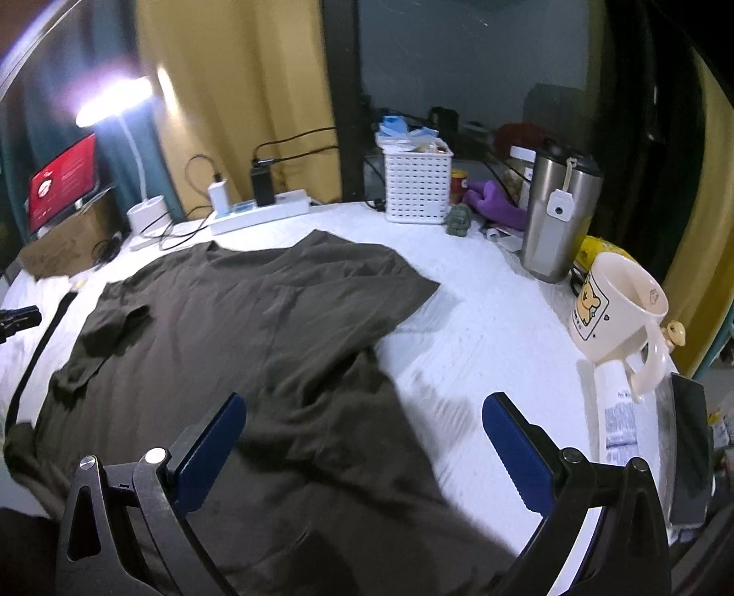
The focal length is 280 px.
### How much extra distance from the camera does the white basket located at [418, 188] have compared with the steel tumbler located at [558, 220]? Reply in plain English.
The white basket located at [418, 188] is farther by 14.5 centimeters.

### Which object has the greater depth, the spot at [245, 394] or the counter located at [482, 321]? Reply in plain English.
The farther one is the counter located at [482, 321].

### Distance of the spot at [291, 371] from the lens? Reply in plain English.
22.0 centimeters.

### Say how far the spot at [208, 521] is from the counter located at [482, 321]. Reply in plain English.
About 28.7 centimeters apart.

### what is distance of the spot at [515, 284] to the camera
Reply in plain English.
29.7 centimeters from the camera.

